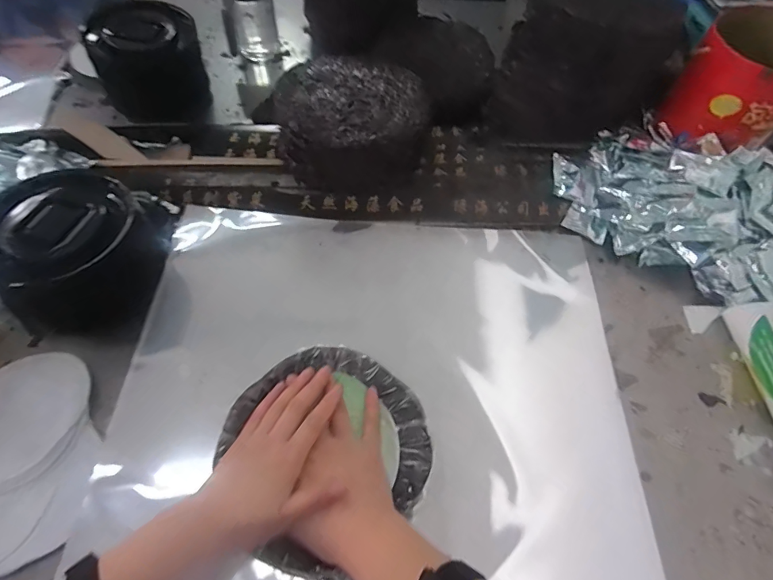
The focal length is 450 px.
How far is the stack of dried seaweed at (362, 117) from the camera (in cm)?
64.4
